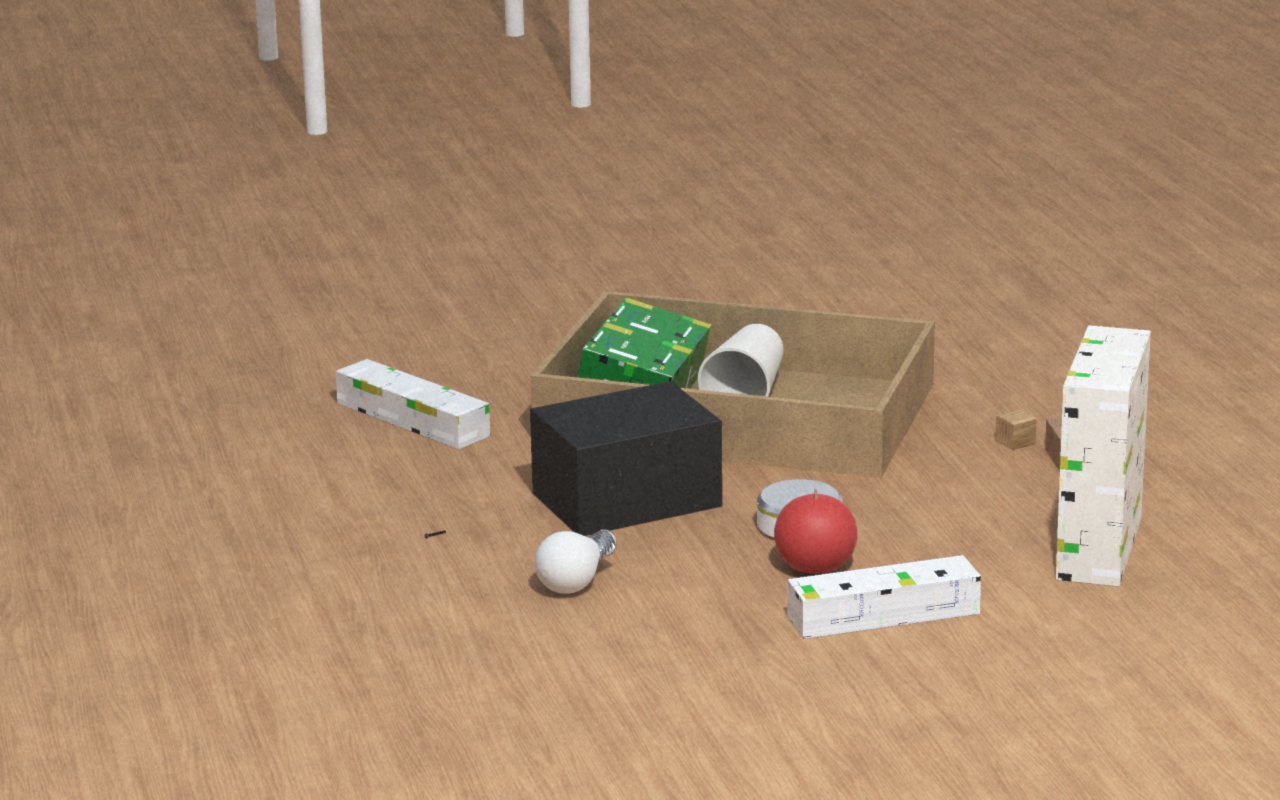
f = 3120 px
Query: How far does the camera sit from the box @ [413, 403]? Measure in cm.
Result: 333 cm
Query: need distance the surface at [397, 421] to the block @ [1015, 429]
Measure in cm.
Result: 66 cm
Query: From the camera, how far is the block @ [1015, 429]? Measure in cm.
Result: 327 cm
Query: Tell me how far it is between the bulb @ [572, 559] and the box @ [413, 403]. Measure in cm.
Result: 45 cm
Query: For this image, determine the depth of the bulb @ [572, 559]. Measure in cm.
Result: 295 cm
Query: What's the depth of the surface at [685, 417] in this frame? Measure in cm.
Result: 313 cm
